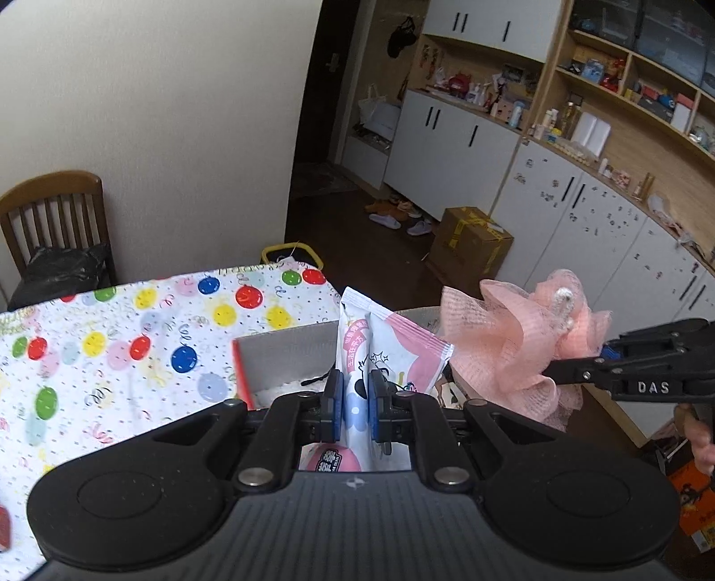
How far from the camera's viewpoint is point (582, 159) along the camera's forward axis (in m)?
1.378

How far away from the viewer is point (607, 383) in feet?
0.498

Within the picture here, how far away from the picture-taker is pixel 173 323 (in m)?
0.446

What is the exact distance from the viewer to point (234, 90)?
91.0 cm

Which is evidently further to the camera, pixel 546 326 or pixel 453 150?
pixel 453 150

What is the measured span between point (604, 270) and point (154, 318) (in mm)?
1816

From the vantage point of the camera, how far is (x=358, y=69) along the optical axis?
94.51 inches

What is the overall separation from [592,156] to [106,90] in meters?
2.193

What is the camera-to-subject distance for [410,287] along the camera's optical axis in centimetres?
189.1

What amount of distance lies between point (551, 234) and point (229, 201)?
5.201 feet

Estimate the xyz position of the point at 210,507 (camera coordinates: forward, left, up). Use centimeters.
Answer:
(4.6, 2.5, -3.7)

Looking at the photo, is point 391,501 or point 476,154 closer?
point 391,501

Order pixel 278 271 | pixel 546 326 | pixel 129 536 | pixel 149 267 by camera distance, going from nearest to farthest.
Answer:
pixel 129 536, pixel 546 326, pixel 278 271, pixel 149 267

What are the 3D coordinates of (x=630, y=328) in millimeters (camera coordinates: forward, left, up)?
(1263, -1406, -155)

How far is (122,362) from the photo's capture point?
0.373 m

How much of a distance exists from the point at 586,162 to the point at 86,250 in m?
2.278

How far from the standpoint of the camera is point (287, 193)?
1.317 m

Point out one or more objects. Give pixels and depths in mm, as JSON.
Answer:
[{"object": "balloon-print table", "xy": [112, 340], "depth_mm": 393}]
